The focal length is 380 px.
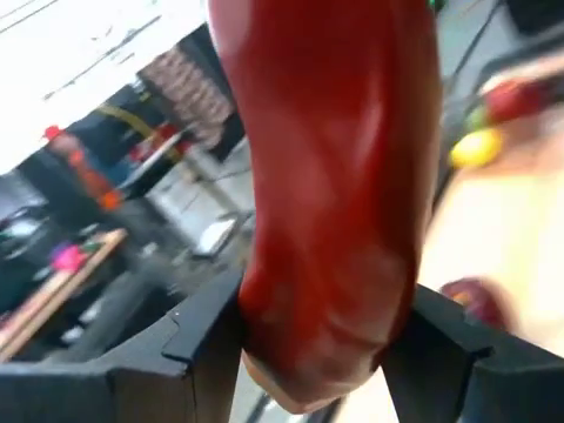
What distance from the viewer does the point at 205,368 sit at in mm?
60

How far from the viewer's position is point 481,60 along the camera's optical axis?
2.873 m

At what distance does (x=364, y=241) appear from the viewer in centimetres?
6.4

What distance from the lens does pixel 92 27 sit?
3.162 meters

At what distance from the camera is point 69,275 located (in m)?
2.280

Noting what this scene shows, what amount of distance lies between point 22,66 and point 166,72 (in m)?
1.074

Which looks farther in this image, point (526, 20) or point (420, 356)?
point (526, 20)

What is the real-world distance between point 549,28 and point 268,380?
10.926 ft

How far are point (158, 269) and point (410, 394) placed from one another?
8.682 ft

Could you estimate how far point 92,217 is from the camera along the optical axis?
2.878 metres

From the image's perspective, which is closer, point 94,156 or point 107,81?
point 94,156

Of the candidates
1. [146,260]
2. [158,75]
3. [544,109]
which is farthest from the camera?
[158,75]

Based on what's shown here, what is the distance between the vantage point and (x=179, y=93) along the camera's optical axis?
3218 millimetres

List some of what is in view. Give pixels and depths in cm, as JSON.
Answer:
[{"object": "red chili", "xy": [328, 201], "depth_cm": 6.3}]

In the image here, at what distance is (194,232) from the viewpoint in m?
3.428

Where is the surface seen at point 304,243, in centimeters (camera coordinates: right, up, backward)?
(0.4, -0.6, -6.9)

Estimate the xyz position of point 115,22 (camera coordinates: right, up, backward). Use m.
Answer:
(-1.432, 1.622, -3.249)

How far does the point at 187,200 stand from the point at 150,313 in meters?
1.335
